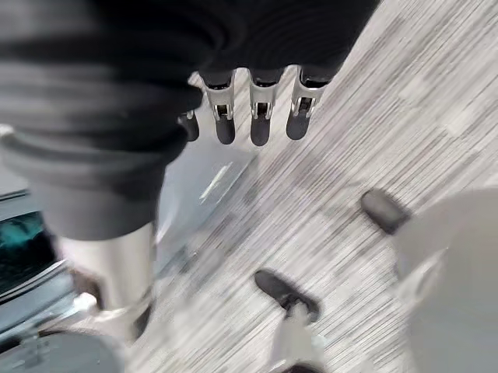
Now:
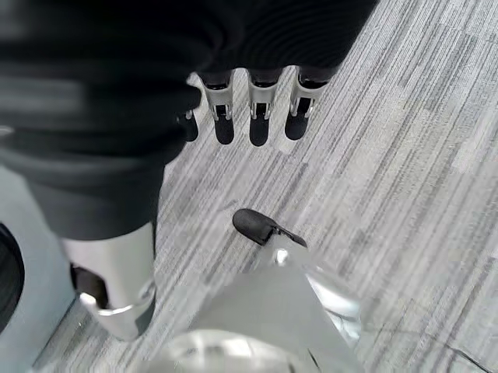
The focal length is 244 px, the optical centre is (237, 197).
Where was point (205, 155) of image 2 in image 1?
[350, 110]
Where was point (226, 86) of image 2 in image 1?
on the gripper
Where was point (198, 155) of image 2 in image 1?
[340, 107]
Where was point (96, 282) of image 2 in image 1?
on the gripper
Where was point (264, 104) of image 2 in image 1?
on the gripper
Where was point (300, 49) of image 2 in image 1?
on the gripper
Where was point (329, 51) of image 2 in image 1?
on the gripper
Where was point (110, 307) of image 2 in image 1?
on the gripper
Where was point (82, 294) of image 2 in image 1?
on the gripper
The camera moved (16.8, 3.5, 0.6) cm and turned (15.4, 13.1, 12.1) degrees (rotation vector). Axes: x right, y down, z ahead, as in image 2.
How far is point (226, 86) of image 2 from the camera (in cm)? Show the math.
In image 1: it moves with the camera, so can't triangulate
Depth by eye: about 13.7 cm
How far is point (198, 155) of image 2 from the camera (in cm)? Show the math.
In image 1: (340, 107)
Lens distortion: small
With the camera's turn undone = (340, 107) rotated by (-15.4, -13.1, -12.1) degrees = (263, 168)
Shift in x = 263 - 198 = 65 px
Pixels from centre = 263 - 237 = 26 px
Depth = (focal length * move right - pixels from centre * move ahead) / shift = (244 * 16.8 - 26 * 0.6) / 65 = (4099.2 - 15.6) / 65 = 4083.6 / 65 = 62.8 cm
